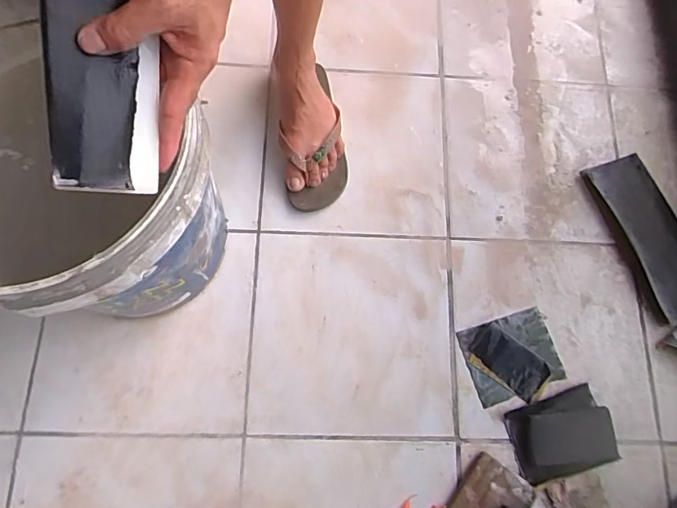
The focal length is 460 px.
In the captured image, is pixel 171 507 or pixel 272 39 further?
pixel 272 39

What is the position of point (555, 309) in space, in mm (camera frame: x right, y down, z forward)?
(346, 88, 730)

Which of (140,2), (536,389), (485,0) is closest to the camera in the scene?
(140,2)

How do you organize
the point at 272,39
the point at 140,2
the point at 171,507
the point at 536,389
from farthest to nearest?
the point at 272,39
the point at 536,389
the point at 171,507
the point at 140,2

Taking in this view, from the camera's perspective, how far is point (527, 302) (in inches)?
29.02

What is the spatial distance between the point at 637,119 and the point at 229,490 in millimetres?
931

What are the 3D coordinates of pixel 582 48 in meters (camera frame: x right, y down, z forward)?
(0.471, -0.397, 0.883)

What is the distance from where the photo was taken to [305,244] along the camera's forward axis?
2.436 ft

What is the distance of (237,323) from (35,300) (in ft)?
1.117

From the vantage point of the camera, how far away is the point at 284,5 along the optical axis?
2.016 feet

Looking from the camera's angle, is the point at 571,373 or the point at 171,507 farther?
the point at 571,373

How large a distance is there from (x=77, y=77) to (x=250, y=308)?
1.440ft

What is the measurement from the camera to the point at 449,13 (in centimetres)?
88.1

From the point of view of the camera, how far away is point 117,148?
1.168ft

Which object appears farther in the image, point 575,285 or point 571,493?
point 575,285

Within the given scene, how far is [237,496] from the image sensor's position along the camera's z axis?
645mm

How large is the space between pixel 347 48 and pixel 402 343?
545 mm

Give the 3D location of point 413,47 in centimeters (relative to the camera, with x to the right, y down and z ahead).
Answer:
(14.1, -38.7, 85.9)

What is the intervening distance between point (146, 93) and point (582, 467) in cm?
73.4

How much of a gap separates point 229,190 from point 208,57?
406mm

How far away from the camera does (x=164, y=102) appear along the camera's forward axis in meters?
0.365

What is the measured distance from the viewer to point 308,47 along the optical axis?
694mm

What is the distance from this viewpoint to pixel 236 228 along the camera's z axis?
740mm
